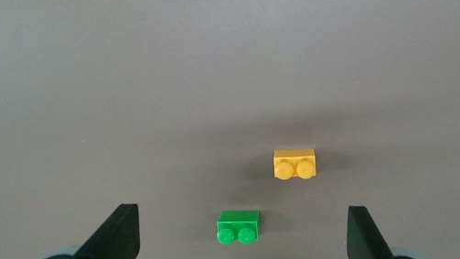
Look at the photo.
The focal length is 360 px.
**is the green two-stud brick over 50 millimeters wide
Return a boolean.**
True

